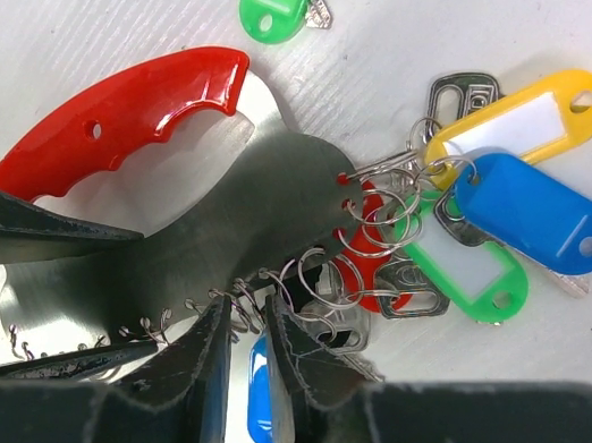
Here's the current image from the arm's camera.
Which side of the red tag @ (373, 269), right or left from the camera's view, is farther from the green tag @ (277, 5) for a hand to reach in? Right.
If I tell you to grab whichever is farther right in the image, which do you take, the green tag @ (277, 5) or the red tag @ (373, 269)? The red tag.
